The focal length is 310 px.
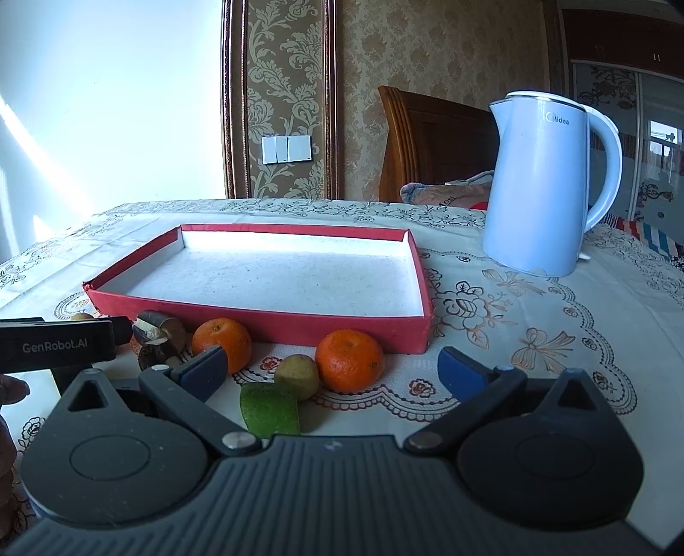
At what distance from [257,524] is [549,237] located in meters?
0.417

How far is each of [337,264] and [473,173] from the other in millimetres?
1384

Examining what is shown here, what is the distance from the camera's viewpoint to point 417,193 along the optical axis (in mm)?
1136

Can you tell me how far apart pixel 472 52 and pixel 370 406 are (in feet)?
6.275

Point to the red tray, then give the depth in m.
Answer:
(273, 319), 0.220 m

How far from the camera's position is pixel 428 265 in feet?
1.206

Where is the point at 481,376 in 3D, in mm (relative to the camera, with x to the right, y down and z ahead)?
(50, 35, 94)

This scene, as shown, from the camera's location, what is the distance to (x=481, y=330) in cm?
25.1

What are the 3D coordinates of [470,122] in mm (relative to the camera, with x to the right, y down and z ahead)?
(703, -752, 1392)

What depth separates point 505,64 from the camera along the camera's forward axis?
1.531 metres

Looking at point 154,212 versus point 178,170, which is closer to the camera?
point 154,212

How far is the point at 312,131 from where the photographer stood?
40.60 inches

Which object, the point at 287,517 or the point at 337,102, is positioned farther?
the point at 337,102

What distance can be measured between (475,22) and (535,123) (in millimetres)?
1714

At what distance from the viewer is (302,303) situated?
0.294 meters

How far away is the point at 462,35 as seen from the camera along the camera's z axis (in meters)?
1.277

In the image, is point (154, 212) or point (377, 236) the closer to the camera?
point (377, 236)

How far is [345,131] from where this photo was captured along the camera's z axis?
1.148m
